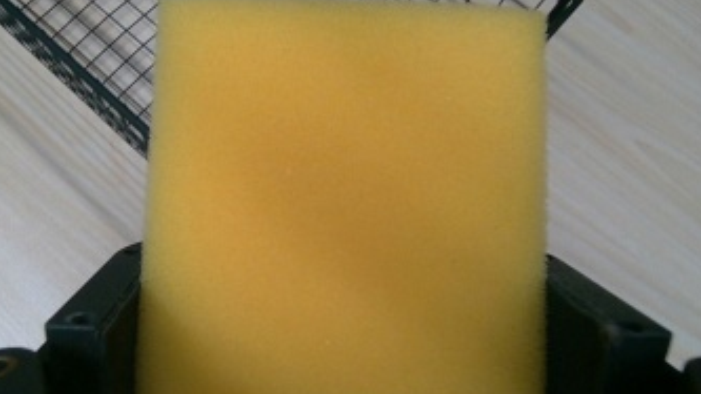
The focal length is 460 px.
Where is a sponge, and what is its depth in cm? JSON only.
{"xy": [344, 241], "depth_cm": 7.2}
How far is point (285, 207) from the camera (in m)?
0.07
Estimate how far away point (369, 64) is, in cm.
7.1
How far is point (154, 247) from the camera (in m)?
0.07
